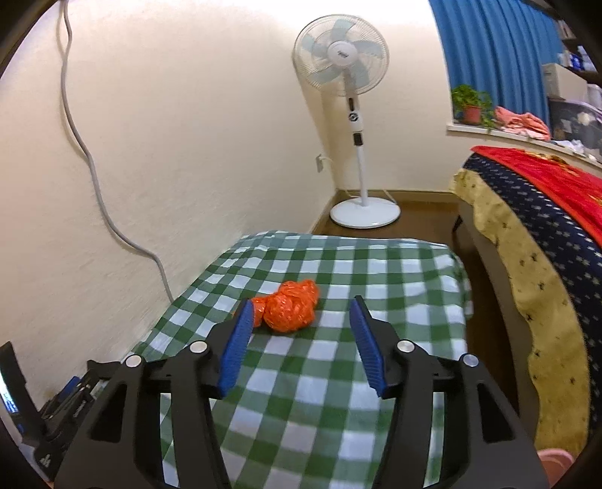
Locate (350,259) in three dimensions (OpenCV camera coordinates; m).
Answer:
(0.088, 0.021, 0.404)

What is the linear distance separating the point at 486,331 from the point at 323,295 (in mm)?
612

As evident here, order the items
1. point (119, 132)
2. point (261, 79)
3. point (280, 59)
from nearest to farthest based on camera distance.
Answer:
point (119, 132), point (261, 79), point (280, 59)

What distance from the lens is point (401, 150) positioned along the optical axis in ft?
3.85

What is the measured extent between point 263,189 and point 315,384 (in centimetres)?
57.2

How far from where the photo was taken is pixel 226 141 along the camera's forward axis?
499 mm

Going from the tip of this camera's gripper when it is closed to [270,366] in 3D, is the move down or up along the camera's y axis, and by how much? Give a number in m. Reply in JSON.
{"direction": "down", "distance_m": 0.108}

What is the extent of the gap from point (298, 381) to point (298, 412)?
37 millimetres

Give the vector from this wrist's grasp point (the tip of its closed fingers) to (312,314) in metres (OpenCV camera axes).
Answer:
(0.015, 0.053, 0.172)

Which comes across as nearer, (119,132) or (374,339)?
(374,339)

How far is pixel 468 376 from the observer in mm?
53

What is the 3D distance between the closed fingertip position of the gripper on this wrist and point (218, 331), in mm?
56

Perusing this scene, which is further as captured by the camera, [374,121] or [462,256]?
[374,121]

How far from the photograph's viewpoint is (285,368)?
24.7 centimetres

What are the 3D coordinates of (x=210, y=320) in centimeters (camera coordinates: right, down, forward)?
(-14.3, 11.5, 33.3)

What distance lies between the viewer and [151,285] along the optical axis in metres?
0.34

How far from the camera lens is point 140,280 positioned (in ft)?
1.05

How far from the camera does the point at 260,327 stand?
12.40 inches

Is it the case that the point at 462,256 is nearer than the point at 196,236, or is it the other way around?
the point at 196,236

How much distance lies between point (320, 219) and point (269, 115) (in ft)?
2.04

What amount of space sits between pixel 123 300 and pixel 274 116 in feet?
2.31

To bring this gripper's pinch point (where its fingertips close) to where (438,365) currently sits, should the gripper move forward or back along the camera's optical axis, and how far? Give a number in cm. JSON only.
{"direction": "back", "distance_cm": 6.4}

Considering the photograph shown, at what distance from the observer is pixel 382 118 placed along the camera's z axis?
3.621 ft

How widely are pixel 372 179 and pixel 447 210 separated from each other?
0.50 metres

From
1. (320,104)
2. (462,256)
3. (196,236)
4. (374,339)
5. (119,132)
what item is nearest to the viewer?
(374,339)

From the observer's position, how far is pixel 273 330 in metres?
0.31

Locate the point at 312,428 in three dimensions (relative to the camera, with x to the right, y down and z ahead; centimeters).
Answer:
(1.2, 18.2, 18.0)
